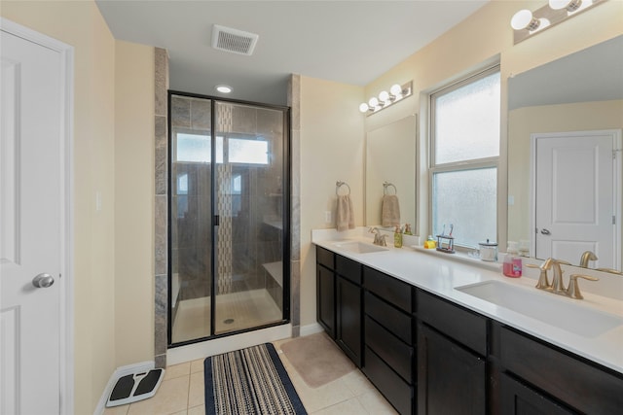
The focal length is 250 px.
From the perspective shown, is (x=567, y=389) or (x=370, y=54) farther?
(x=370, y=54)

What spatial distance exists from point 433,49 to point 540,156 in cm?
117

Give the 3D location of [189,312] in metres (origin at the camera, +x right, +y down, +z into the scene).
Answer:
(-1.09, 0.94, 2.26)

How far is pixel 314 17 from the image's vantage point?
5.55 feet

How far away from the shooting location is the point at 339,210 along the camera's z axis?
2586mm

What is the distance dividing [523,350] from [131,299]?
235 cm

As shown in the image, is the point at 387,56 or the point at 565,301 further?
the point at 387,56

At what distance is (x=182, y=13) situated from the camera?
1.64 metres

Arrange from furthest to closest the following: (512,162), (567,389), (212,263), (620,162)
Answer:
(212,263) > (512,162) > (620,162) > (567,389)

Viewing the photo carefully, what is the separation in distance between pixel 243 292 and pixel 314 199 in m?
1.13

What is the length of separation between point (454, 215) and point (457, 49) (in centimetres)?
120

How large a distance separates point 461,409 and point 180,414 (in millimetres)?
1603

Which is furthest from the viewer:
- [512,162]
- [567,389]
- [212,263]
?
[212,263]

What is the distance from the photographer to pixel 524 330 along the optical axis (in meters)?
0.90

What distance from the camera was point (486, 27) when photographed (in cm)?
161

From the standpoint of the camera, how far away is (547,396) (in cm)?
85

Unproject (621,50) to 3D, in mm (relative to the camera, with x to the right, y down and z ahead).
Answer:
(1343, -683, 1102)

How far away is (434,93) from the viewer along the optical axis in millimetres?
2125

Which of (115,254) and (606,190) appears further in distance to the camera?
(115,254)

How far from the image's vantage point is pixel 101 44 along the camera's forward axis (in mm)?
1635

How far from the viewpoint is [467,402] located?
1087 millimetres

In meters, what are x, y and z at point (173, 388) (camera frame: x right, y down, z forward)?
(-0.98, 1.29, 1.81)

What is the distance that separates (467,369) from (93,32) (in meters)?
2.63
